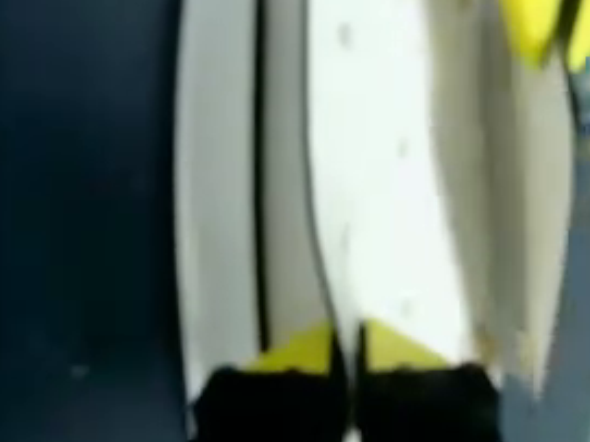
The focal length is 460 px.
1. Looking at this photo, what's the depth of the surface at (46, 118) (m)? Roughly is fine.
The depth is 0.10 m.
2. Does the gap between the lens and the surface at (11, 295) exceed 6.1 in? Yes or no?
no
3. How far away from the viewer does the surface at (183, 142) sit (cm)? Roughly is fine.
It's about 13 cm away.
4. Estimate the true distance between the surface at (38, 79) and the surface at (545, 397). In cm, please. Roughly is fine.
Around 39 cm, point to point.
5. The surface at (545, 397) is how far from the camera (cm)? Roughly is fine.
I'd estimate 32 cm.
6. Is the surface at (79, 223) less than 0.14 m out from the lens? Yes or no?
yes
